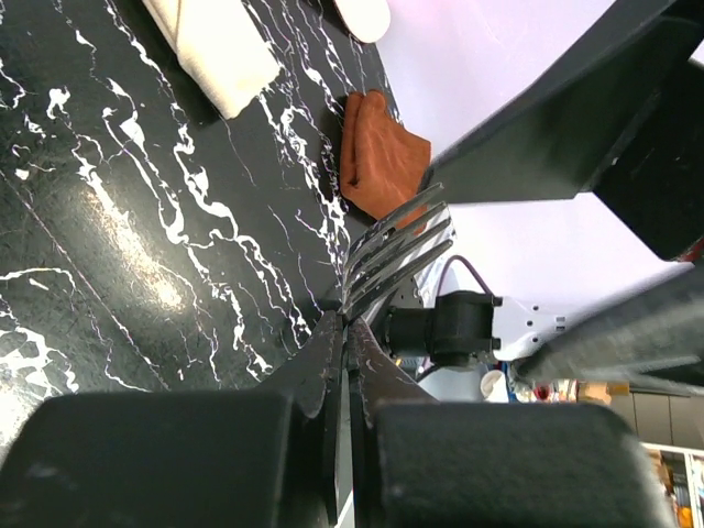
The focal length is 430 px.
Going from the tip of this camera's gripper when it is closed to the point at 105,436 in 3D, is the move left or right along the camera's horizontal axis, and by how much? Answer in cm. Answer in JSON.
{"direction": "left", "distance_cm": 1.6}

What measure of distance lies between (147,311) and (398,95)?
20.03 inches

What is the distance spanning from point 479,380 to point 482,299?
1.348ft

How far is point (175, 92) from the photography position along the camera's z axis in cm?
33.5

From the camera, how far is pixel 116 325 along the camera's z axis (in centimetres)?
28.4

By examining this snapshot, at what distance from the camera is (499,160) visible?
0.435 feet

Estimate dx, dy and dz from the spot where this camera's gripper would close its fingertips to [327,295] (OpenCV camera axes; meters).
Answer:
(-0.027, 0.011, 0.326)

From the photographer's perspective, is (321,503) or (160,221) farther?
(160,221)

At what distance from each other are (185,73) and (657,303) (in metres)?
0.365

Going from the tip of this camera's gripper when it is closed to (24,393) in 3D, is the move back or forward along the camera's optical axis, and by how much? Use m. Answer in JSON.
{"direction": "forward", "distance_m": 0.091}

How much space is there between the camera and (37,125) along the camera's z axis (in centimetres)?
25.5

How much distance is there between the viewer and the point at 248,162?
1.292ft

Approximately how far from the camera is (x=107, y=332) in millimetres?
279

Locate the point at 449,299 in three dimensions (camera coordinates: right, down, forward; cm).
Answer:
(11.0, 3.6, 49.3)

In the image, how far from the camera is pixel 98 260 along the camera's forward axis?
278 millimetres

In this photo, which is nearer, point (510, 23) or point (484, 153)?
point (484, 153)

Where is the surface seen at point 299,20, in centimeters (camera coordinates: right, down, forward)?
(-6.0, -27.5, 47.2)

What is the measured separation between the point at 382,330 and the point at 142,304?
308mm

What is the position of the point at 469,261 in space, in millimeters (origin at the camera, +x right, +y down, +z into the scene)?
(220, -13, 818)

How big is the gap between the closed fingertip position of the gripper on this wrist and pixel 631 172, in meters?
0.113

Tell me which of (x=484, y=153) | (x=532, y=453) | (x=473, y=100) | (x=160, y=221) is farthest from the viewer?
(x=473, y=100)

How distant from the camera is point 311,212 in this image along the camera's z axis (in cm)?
46.4

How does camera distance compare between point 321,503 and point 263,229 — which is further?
point 263,229

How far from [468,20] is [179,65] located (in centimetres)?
42.2

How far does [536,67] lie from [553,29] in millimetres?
49

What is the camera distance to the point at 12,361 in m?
0.236

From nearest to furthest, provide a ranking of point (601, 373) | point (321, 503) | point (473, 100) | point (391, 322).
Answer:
point (321, 503)
point (601, 373)
point (391, 322)
point (473, 100)
